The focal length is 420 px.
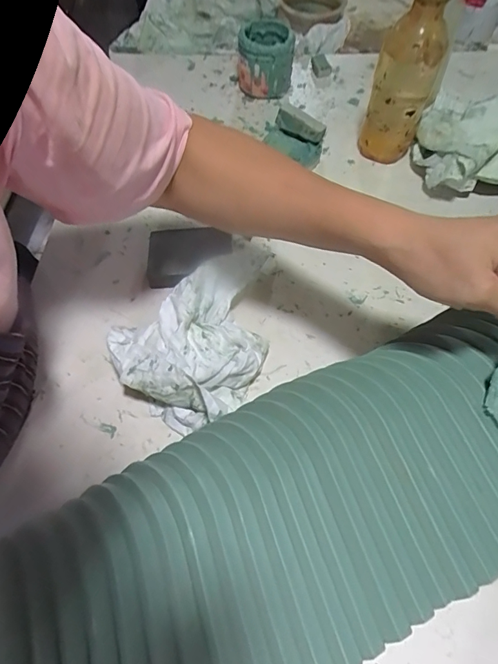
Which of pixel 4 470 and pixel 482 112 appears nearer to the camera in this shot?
pixel 4 470

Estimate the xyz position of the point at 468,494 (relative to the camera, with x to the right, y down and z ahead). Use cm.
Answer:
(14.0, 10.4, 26.9)

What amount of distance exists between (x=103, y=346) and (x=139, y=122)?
0.253m

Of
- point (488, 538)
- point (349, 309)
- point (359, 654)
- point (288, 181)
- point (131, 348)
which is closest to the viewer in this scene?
point (359, 654)

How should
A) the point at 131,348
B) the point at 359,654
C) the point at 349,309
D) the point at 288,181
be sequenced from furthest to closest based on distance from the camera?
the point at 349,309 → the point at 131,348 → the point at 288,181 → the point at 359,654

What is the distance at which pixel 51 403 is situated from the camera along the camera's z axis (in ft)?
1.435

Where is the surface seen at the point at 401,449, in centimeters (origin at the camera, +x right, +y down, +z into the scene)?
(10.3, 7.9, 28.4)

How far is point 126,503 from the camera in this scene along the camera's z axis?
28.9 centimetres

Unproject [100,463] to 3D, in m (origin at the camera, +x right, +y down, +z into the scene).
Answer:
(-0.143, 0.128, 0.408)

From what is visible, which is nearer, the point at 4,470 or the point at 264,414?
the point at 264,414

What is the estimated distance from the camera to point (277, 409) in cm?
31.4

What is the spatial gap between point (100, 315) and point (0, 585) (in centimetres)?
27.8

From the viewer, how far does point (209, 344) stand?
410 millimetres

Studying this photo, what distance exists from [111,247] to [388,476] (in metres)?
0.423

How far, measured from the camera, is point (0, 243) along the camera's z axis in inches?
10.61

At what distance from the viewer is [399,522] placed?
10.38 inches

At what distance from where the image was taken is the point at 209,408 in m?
0.367

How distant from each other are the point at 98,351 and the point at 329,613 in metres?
0.334

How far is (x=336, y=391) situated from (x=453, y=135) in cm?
37.2

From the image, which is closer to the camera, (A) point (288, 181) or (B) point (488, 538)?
(B) point (488, 538)

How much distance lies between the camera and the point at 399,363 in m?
0.322

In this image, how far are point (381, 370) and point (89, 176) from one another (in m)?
0.250

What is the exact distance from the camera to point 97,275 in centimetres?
51.0
